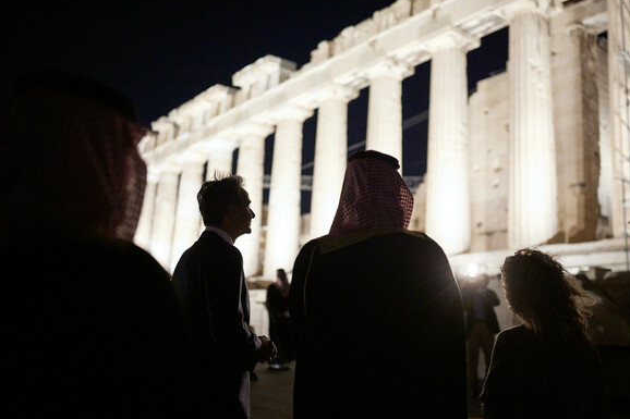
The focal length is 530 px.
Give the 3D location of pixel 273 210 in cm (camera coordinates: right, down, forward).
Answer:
(-207, 5, 2634)

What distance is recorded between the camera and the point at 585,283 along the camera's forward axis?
28.6 feet

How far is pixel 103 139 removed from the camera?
1583 mm

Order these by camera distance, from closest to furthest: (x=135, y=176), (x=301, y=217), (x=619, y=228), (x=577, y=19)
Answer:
(x=135, y=176) < (x=619, y=228) < (x=577, y=19) < (x=301, y=217)

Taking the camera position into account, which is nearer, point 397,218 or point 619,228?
point 397,218

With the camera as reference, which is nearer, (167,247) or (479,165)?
(479,165)

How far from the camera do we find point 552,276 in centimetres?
347

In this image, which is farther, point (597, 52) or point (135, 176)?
point (597, 52)

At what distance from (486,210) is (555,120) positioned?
4546 millimetres

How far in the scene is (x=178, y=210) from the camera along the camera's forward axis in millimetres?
33052

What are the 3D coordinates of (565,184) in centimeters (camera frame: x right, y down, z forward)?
(903, -90, 1923)

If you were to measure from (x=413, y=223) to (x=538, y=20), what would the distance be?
38.4 ft

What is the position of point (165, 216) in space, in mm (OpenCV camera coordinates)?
(-10064, 440, 35936)

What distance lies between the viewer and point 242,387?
3525 millimetres

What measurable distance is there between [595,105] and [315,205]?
38.9 ft

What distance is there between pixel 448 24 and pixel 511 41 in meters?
2.58

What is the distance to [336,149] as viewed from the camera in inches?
963

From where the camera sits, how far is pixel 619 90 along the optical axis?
14226 mm

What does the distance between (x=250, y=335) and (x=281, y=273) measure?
9893 mm

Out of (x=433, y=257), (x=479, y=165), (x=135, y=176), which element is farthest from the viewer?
(x=479, y=165)

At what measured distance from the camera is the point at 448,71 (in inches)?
791

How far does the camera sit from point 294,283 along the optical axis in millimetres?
2876

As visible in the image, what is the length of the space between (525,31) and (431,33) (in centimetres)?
383
